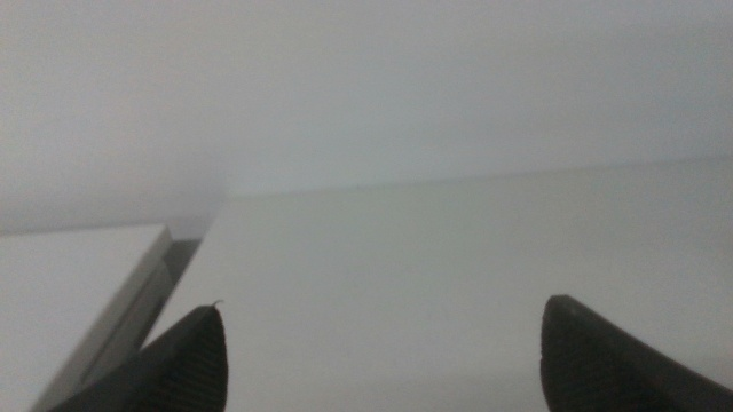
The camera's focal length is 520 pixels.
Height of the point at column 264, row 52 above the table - 17.5 cm
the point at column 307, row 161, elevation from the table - 3.8 cm
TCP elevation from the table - 20.0 cm
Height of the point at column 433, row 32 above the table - 17.8 cm
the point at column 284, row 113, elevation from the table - 10.3 cm
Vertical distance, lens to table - 28.1 cm
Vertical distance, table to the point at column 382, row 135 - 6.3 cm
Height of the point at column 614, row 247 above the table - 0.0 cm
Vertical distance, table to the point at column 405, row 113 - 8.9 cm
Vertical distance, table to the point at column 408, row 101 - 10.3 cm
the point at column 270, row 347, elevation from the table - 0.0 cm
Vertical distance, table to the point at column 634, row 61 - 12.4 cm
